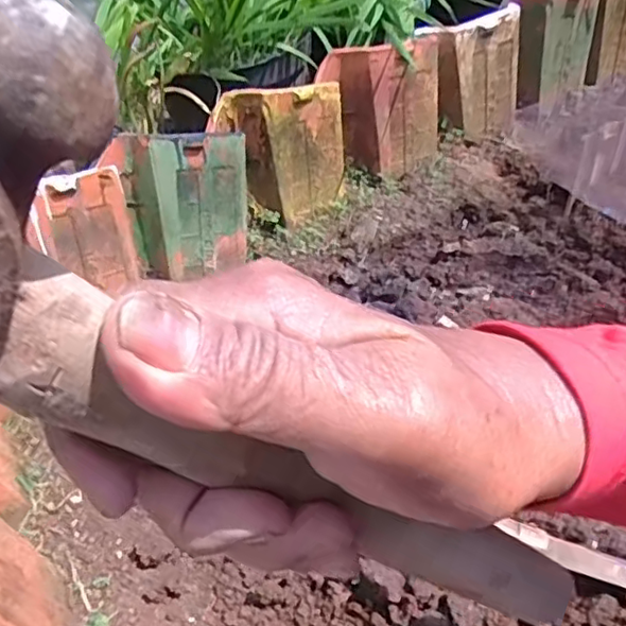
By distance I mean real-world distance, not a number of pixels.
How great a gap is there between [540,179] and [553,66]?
245 millimetres

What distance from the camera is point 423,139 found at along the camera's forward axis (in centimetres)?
110.2

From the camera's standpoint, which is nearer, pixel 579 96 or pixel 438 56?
pixel 438 56

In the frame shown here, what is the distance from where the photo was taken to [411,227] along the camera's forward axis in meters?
1.031

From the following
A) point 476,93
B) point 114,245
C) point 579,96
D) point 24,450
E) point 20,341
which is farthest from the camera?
point 579,96

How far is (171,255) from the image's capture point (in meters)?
0.955

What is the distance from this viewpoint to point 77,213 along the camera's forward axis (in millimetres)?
872

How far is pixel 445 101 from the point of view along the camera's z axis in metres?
1.103

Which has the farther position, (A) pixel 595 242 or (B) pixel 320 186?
(B) pixel 320 186

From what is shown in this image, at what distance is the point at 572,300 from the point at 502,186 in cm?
32.5

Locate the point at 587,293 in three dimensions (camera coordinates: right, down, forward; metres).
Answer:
(0.375, -0.027, 0.885)

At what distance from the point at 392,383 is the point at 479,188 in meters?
1.027

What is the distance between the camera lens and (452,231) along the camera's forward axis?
3.385 feet

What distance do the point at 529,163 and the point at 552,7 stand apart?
0.269m

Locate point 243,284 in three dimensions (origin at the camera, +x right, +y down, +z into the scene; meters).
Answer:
(-0.015, -0.006, 0.143)

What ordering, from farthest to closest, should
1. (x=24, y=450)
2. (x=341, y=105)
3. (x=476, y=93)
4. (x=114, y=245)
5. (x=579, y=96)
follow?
1. (x=579, y=96)
2. (x=476, y=93)
3. (x=341, y=105)
4. (x=114, y=245)
5. (x=24, y=450)

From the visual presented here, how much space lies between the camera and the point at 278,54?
1124mm

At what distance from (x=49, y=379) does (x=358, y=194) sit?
3.265 ft

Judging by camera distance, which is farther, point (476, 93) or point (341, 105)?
point (476, 93)

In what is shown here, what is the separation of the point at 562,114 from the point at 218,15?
0.664m

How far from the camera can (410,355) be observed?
0.133m

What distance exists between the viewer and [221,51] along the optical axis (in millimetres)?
1111

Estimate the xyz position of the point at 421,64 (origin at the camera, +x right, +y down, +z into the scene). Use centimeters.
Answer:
(17.0, -39.0, 101.5)
